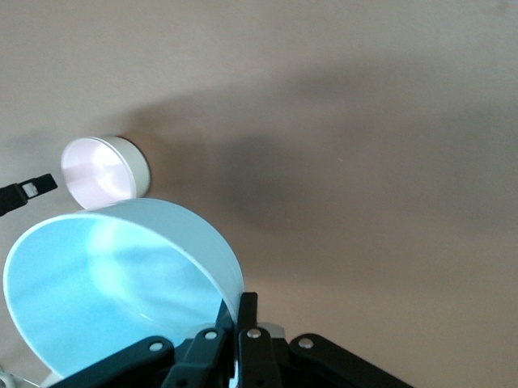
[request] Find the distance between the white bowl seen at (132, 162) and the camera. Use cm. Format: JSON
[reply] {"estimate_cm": 42.0}
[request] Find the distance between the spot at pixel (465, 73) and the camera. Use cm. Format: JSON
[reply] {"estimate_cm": 26.9}
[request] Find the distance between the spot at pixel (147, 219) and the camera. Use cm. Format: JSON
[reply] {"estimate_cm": 12.6}
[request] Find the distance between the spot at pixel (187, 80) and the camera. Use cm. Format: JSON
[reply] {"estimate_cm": 38.8}
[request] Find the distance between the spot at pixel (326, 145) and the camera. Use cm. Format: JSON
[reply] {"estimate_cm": 34.8}
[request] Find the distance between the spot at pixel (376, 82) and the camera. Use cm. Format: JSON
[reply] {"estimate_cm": 30.1}
